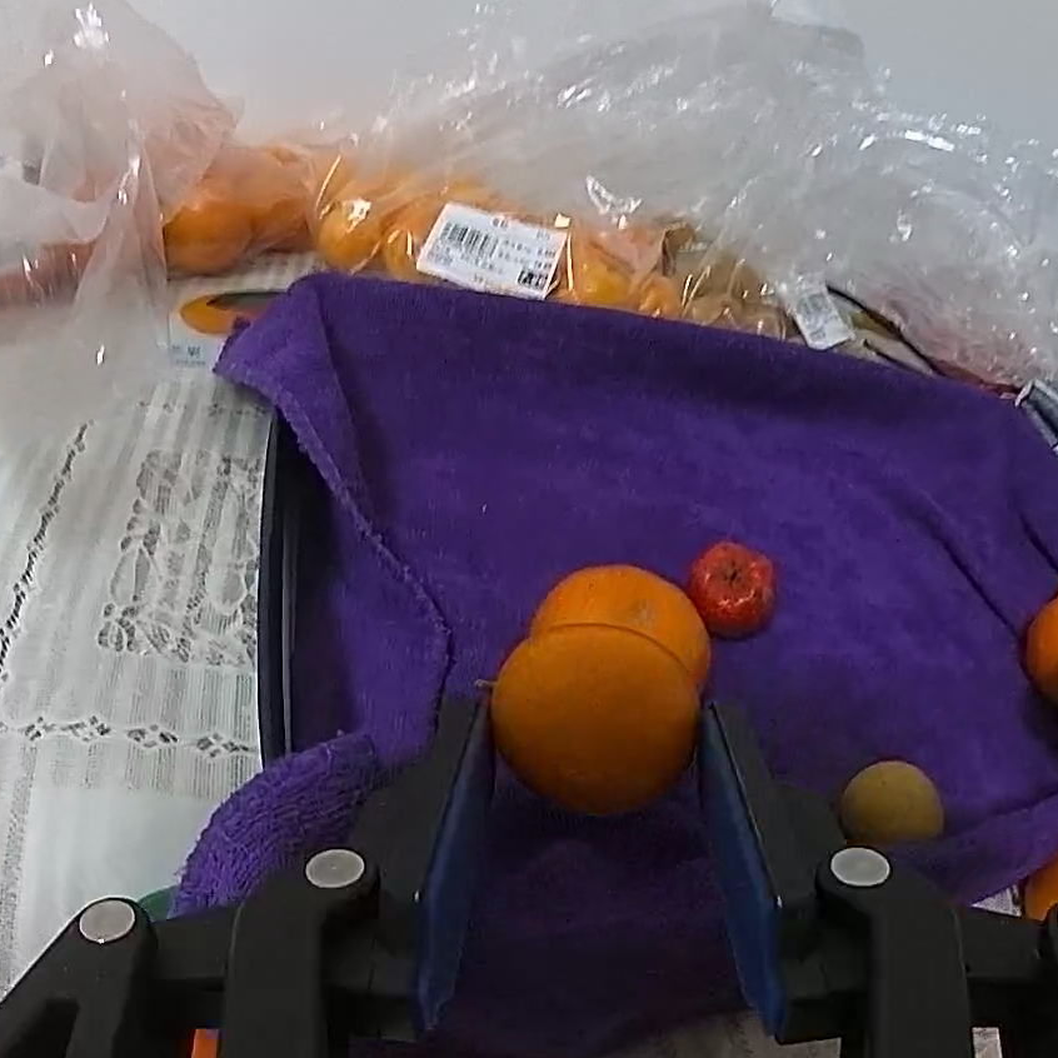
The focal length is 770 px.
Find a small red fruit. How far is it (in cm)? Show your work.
Position in the image: (728, 582)
Opposite edges: (731, 542), (731, 637)
Span in pixels = 637 − 542 = 95 px
True span ≈ 2.5 cm
Distance = focal length × true span ÷ span in pixels = 770 × 2.5 ÷ 95 = 20.3 cm
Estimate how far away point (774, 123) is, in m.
0.370
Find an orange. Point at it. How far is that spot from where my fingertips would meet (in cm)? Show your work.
Where the fingertips would meet: pixel (593, 728), depth ≈ 13.1 cm
Orange: pixel (589, 705), depth ≈ 11.2 cm
Forward = object depth − fingertip depth = 11.2 − 13.1 = -1.9 cm
Right of the fingertips ≈ 0.0 cm
Down from the fingertips ≈ -0.8 cm
Distance = √(forward² + right² + down²) = √((-1.9)² + 0.0² + (-0.8)²) = 2.1 cm
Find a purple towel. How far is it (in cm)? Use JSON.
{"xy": [492, 445], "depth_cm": 23.9}
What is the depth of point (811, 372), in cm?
30.1
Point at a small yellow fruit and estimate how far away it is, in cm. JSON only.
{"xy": [888, 802], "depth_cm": 15.3}
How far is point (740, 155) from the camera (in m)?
0.367
